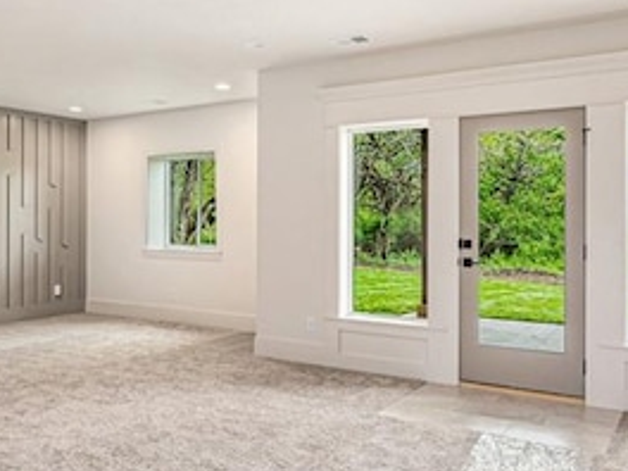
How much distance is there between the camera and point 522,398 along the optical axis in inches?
183

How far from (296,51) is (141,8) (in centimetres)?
146

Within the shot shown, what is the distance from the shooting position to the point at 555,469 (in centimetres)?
335

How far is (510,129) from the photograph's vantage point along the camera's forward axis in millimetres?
4789

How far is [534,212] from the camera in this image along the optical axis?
473 cm

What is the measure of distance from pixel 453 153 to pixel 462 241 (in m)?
0.68

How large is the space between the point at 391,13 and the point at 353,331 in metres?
2.59

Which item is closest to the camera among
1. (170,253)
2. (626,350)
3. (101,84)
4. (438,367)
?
(626,350)

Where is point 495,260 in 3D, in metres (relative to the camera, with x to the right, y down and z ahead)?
(1.37, 0.18, 4.89)

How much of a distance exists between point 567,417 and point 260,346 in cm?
287

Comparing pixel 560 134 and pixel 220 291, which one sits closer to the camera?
pixel 560 134

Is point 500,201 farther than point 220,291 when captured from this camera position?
No

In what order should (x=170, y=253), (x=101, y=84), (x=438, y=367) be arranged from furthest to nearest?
(x=170, y=253) > (x=101, y=84) > (x=438, y=367)

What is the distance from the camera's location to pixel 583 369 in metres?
4.51

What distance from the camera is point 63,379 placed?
17.5 ft

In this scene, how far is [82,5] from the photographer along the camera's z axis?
4224mm

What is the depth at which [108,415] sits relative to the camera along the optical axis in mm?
4356

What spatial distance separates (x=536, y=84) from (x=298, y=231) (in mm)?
2334

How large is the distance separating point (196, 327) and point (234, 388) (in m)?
3.07

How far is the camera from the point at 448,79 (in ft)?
16.2

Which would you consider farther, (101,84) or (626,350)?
(101,84)

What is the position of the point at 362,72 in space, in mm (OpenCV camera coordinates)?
(421, -1355, 5419)

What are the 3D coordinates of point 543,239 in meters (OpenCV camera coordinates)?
(1.67, 0.02, 4.69)
